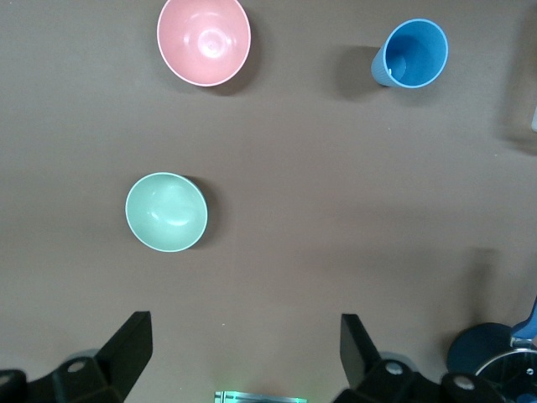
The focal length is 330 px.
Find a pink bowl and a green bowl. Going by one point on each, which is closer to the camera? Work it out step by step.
Pink bowl: at (204, 37), depth ≈ 49.7 cm
Green bowl: at (164, 206), depth ≈ 57.3 cm
Depths: 49.7 < 57.3
Closer: pink bowl
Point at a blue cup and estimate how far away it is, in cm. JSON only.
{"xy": [411, 59], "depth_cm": 48.6}
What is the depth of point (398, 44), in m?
0.474
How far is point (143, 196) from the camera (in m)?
0.547
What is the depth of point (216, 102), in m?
0.533
